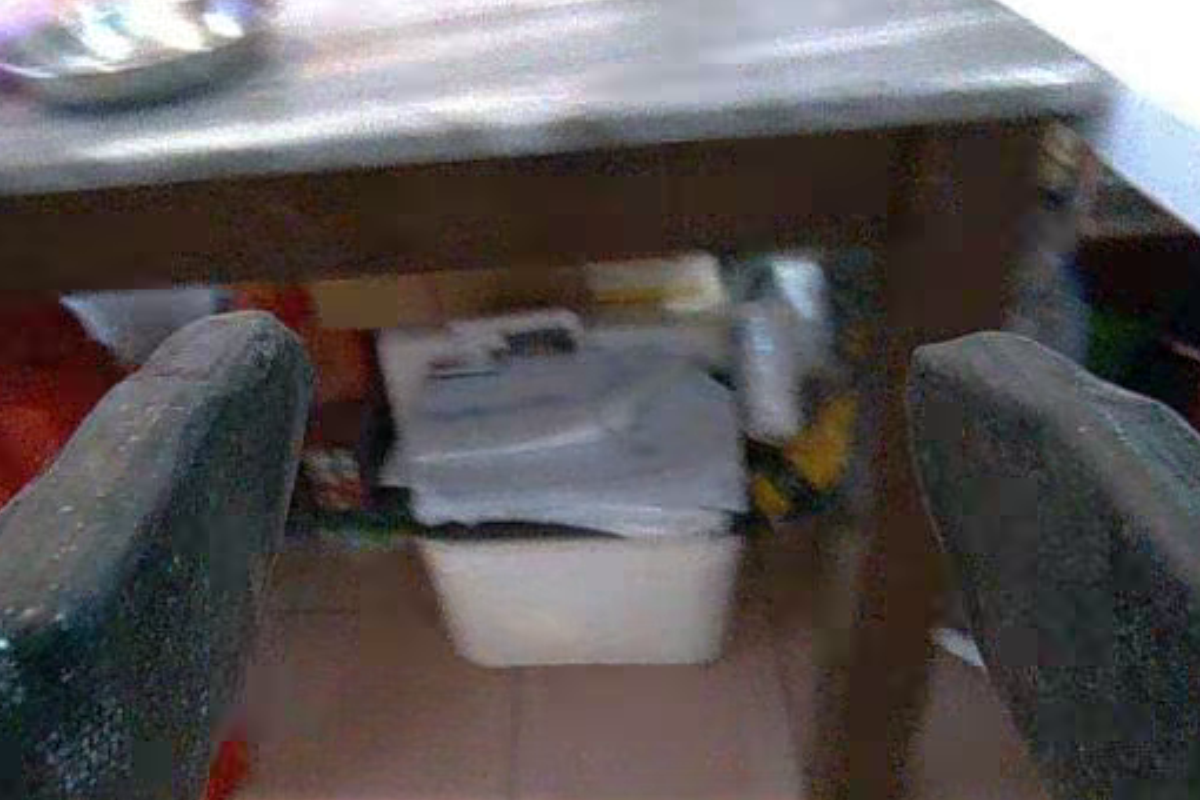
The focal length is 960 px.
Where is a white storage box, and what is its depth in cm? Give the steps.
Pixel: (523, 598)
Endpoints: (441, 603), (731, 601)
Size in pixels = sqrt((731 - 441)^2 + (603 - 601)^2) = 290 px
Real size: about 29.0 cm
Depth = focal length * real size / size in pixels = 960 * 29.0 / 290 = 96.0 cm
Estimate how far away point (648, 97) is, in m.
0.430
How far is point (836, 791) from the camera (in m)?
0.772
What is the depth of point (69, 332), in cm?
83.6
